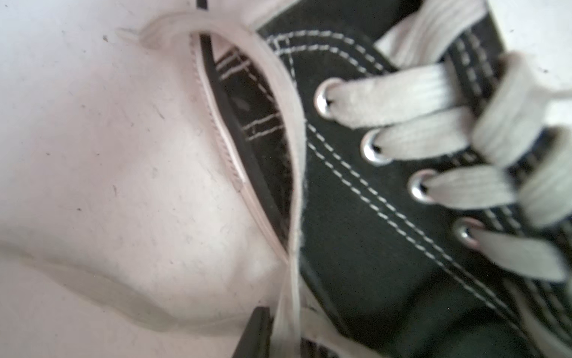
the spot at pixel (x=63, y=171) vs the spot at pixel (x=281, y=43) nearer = the spot at pixel (x=281, y=43)
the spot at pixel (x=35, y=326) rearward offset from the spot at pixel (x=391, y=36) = 1.1 inches
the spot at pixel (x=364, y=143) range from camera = 2.9 inches
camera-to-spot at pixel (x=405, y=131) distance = 2.7 inches
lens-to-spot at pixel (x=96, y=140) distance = 3.9 inches
